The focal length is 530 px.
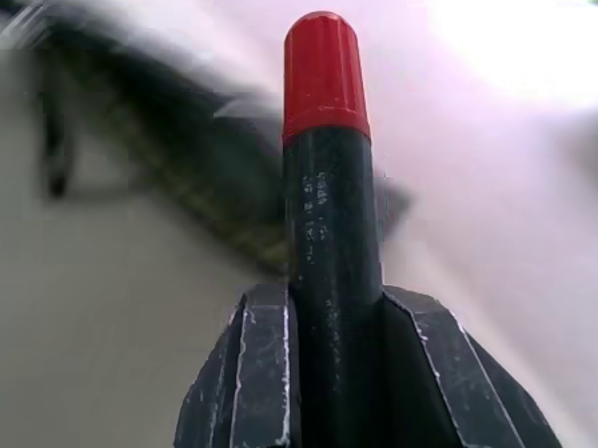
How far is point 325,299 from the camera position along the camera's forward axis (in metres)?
0.086

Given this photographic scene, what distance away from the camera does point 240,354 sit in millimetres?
69

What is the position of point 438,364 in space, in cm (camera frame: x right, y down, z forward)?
(1.8, 1.8, 6.7)

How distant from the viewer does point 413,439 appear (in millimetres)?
69

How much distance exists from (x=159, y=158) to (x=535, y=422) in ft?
0.719

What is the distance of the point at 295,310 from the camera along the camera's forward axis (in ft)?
0.289

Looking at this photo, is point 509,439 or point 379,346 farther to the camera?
point 379,346

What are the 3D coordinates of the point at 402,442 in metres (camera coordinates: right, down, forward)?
(0.015, 0.031, 0.073)

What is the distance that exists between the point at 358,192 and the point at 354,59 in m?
0.035

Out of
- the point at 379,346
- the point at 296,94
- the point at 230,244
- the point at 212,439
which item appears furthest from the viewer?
the point at 230,244

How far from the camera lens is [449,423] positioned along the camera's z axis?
2.35 inches

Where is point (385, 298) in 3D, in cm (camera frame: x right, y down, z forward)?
(1.5, 1.3, 9.0)

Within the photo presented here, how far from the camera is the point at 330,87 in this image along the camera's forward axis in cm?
10.6

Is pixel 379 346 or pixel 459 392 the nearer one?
pixel 459 392

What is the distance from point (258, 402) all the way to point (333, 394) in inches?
0.82

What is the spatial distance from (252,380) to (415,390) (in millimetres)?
22

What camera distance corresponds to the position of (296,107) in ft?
0.349

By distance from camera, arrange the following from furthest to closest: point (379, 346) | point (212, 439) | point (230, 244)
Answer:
point (230, 244) → point (379, 346) → point (212, 439)

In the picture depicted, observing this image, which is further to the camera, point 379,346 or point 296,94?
point 296,94

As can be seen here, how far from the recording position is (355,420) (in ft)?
0.249

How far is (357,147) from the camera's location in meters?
0.102
